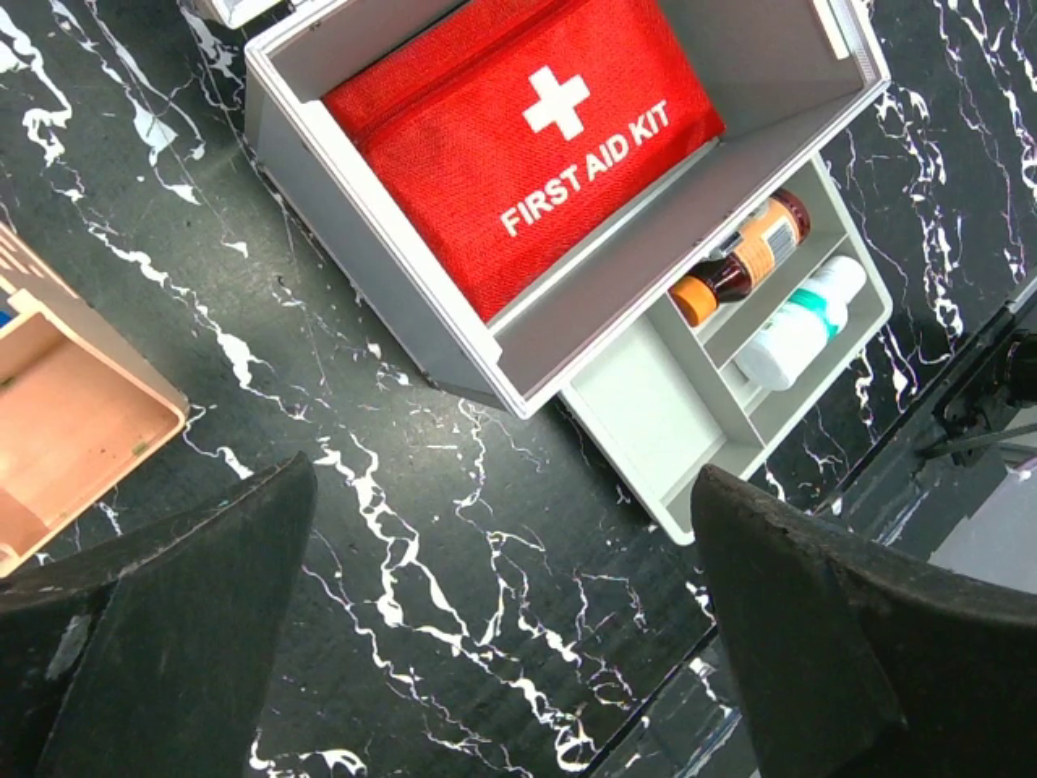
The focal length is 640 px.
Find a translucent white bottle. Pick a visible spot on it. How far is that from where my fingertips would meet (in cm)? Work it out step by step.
Where the fingertips would meet: pixel (498, 474), depth ≈ 14.9 cm
Translucent white bottle: pixel (804, 324), depth ≈ 40.0 cm
Ahead = object depth - fingertip depth = 40.0 - 14.9 = 25.1 cm
Right of the fingertips ≈ 19.0 cm
Down from the fingertips ≈ -6.2 cm
Total distance = √(ahead² + right² + down²) = √(25.1² + 19.0² + (-6.2)²) = 32.1 cm
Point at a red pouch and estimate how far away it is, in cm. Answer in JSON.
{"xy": [524, 117], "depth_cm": 32.2}
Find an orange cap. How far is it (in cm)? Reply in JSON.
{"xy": [697, 300], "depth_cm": 37.7}
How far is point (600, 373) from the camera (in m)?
0.395
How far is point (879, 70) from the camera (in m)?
0.302
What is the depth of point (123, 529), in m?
0.302
